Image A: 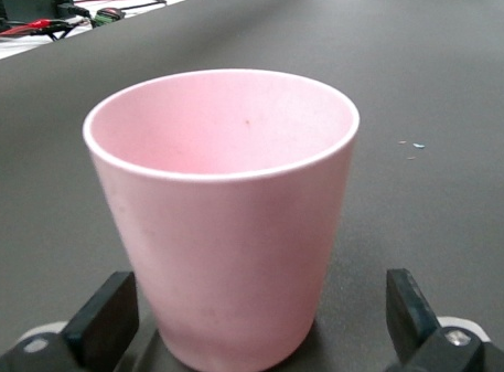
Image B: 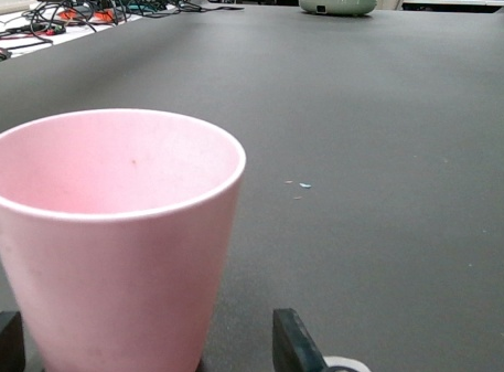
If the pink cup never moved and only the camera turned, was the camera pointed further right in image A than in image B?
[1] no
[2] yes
1
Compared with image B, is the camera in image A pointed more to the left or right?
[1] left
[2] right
1
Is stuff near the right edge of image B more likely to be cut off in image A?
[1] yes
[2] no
1
